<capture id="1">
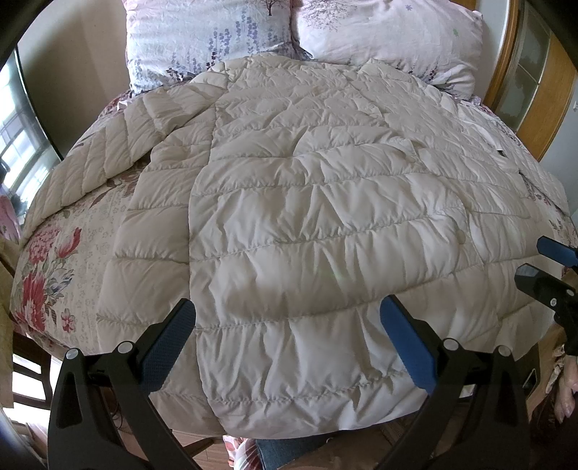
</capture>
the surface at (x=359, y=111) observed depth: 23.1 cm
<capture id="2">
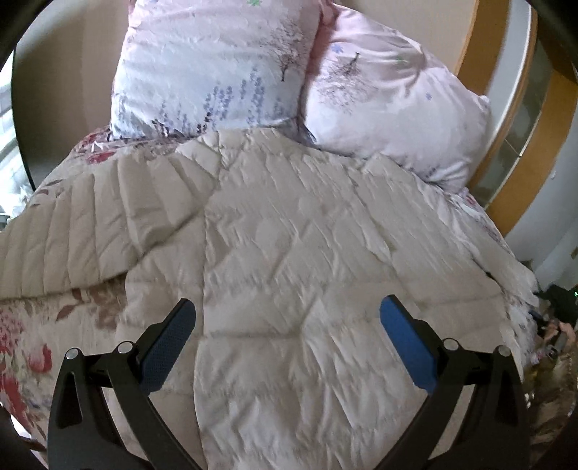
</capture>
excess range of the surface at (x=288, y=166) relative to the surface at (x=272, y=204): 6.0 cm
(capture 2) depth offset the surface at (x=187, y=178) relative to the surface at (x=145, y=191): 4.0 cm
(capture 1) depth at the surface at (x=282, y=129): 20.2 cm
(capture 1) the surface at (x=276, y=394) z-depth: 9.6 cm
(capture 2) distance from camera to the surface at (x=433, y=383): 5.0 cm
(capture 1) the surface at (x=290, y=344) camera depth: 10.7 cm
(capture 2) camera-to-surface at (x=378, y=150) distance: 39.7 cm
